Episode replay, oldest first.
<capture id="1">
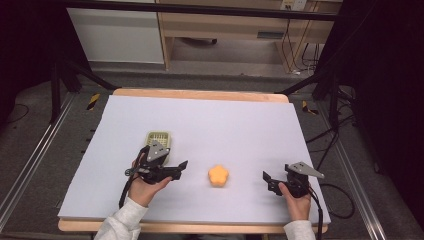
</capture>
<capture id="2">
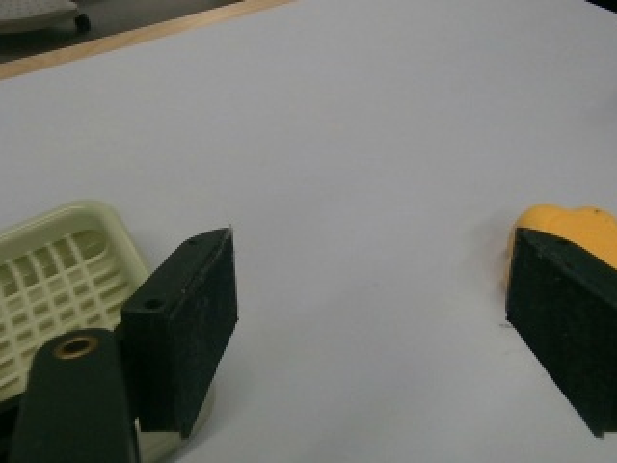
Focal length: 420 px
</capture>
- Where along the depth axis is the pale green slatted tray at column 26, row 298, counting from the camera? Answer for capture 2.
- 19.5 centimeters.
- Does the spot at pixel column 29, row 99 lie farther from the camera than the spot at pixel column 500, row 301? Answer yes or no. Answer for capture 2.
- Yes.
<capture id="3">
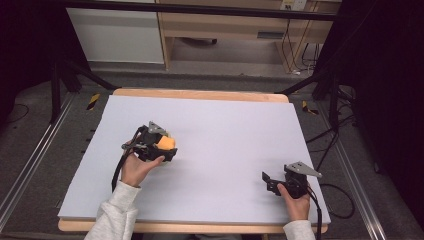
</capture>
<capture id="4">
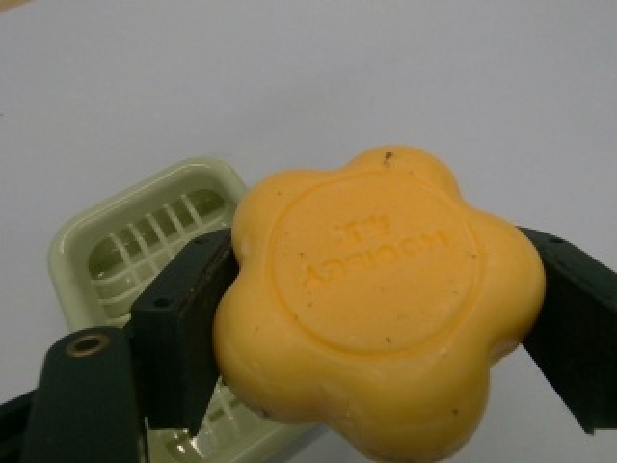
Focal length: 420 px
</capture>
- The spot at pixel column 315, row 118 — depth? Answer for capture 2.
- 30.2 centimeters.
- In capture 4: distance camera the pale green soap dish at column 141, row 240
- 19.1 centimeters.
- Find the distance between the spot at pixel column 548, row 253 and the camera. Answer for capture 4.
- 8.0 centimeters.
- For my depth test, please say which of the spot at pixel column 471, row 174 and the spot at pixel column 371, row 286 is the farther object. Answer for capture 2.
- The spot at pixel column 471, row 174.
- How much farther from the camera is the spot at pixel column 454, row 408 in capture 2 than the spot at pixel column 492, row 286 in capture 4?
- 10.9 centimeters.
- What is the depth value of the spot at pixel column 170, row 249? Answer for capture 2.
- 23.1 centimeters.
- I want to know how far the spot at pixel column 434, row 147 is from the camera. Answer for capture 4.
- 22.3 centimeters.
